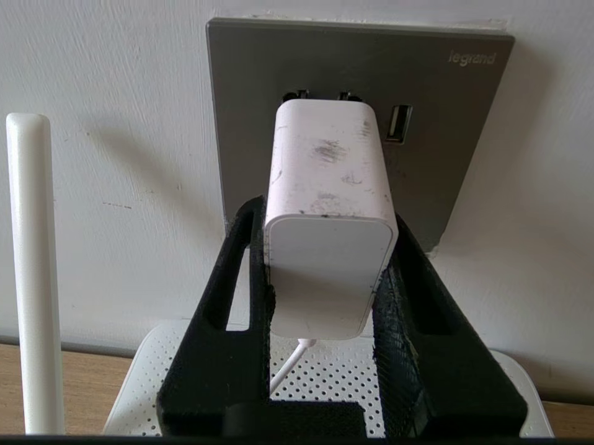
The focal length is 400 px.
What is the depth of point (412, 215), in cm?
14.1
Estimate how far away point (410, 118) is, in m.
0.119
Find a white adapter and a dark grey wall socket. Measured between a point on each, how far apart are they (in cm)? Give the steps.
White adapter: pixel (330, 186), depth ≈ 9.1 cm
Dark grey wall socket: pixel (442, 142), depth ≈ 12.3 cm
Difference in the image plane ≈ 4.2 cm
Depth difference = 12.3 - 9.1 = 3.2 cm
Straight-line distance = √(difference in the image plane² + depth difference²) = √(4.2² + 3.2²) = 5.3 cm
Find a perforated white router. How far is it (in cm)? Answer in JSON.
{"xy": [318, 385], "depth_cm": 19.6}
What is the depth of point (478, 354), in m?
0.073
